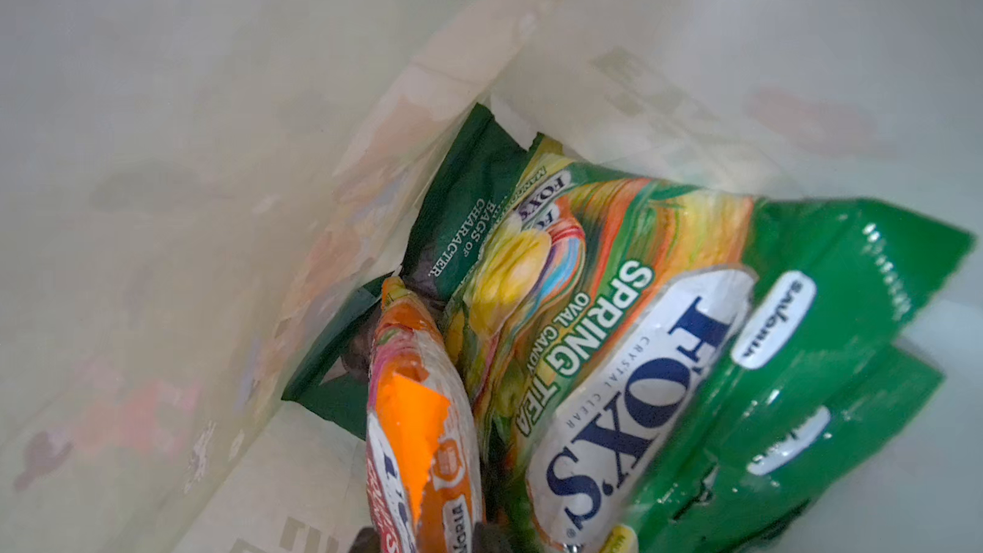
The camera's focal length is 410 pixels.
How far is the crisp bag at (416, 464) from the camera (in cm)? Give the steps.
Physical size ≈ 3.3 cm
Edges: (367, 468), (478, 460)
Size in pixels = √((478 - 367)² + (468 - 460)²) = 111 px
Depth = focal length × physical size / size in pixels = 410 × 3.3 / 111 = 12.2 cm
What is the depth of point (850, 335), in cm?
9.2
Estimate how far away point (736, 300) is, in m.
0.11
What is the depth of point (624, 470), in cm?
12.0
